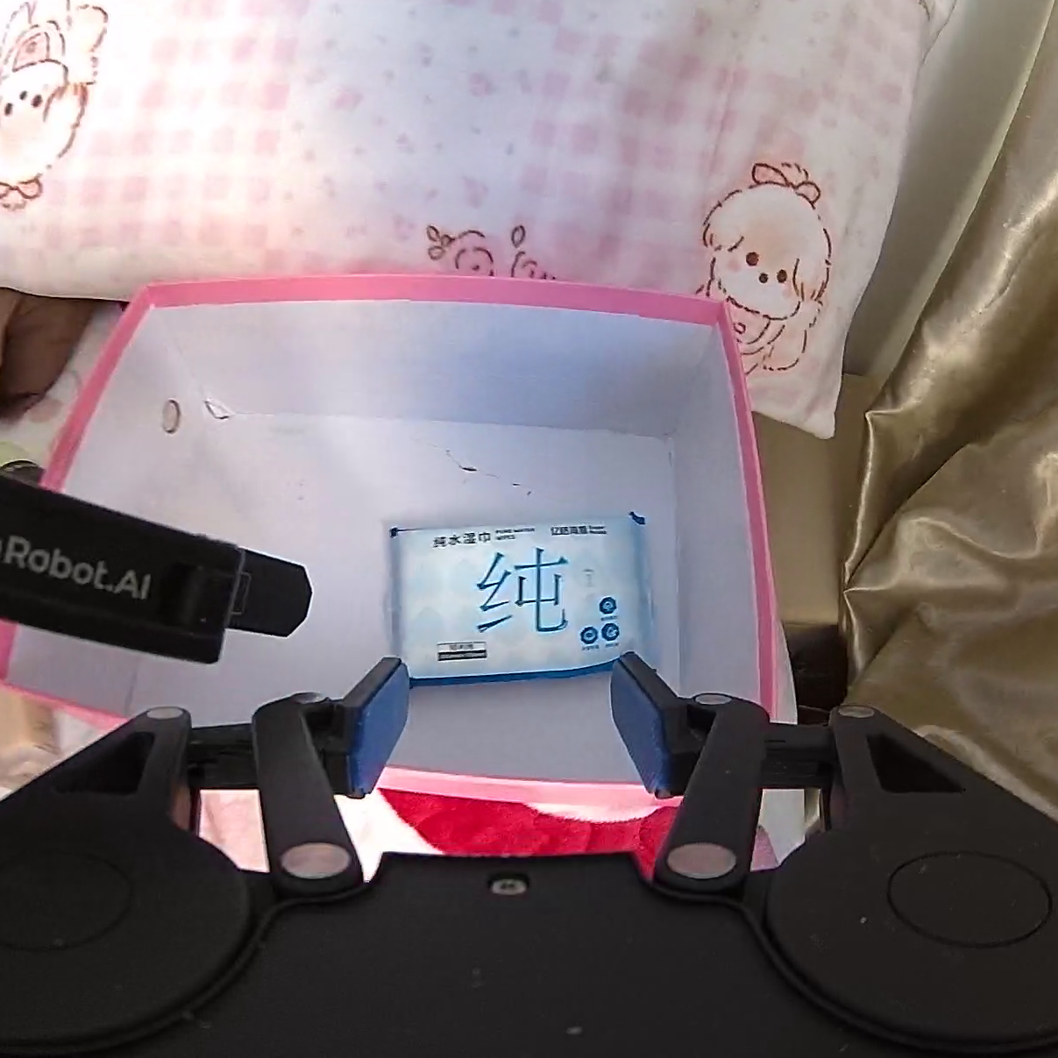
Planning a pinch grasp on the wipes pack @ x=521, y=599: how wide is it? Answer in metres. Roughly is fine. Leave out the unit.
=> 0.07
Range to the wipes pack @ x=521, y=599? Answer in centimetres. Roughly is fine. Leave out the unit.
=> 29
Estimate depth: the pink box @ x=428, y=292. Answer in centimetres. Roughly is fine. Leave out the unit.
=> 27
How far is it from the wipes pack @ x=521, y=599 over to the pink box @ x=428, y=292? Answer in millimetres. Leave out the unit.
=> 143
